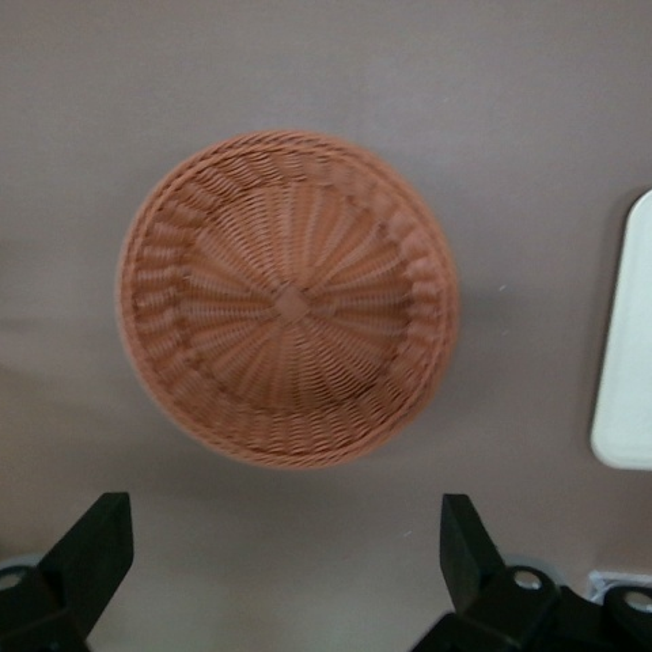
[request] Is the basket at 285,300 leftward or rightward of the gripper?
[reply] left
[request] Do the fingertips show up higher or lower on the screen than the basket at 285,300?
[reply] lower
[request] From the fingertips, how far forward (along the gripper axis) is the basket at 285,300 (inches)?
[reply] around 13.2 inches
